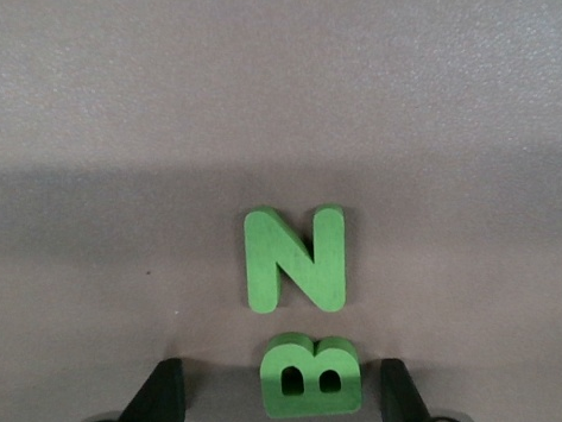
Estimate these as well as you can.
depth reading for the spot at pixel (257, 213): 13.6 centimetres.
line length the spot at pixel (39, 48) to the spot at pixel (385, 70): 10.4 centimetres.
estimated depth of the spot at pixel (429, 352): 14.6 centimetres.
the spot at pixel (137, 119) z-depth: 14.3 centimetres.
the spot at pixel (137, 119) / the spot at pixel (235, 379) distance: 8.9 centimetres.
closer to viewer the spot at pixel (235, 379) vs the spot at pixel (385, 70): The spot at pixel (385, 70).
distance between the spot at pixel (429, 352) and the spot at pixel (257, 213): 7.2 centimetres.
